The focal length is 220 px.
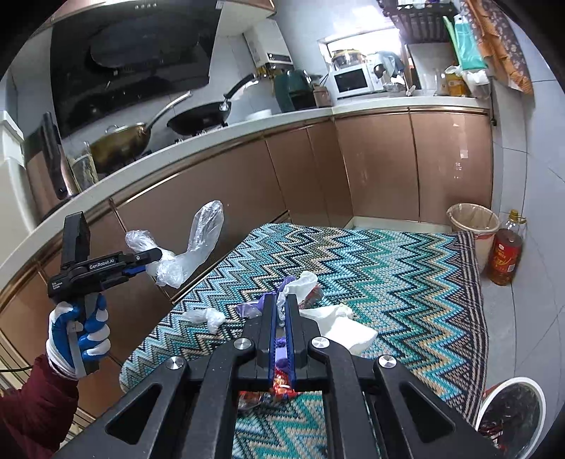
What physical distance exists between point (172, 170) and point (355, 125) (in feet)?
3.274

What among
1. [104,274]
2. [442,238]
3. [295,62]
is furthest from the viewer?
[295,62]

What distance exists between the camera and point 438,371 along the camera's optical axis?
18.0 cm

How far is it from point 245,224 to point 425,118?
1.007 meters

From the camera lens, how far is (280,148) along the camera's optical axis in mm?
810

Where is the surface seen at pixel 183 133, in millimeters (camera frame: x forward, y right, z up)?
(862, -454, 532)

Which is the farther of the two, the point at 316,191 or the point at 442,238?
the point at 316,191

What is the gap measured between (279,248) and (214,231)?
0.286 metres

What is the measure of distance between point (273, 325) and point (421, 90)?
5.721ft

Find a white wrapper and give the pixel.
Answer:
[299,282]

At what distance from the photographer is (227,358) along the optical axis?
0.234 ft

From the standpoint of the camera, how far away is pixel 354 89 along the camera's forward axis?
129.0 centimetres

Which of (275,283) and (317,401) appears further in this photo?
(275,283)

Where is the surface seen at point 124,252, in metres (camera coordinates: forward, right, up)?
(0.452, -0.392, -0.018)

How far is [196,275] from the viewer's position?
0.623 metres

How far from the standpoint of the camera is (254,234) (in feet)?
2.121

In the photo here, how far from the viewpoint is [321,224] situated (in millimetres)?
1098

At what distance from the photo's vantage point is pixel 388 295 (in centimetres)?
32.0
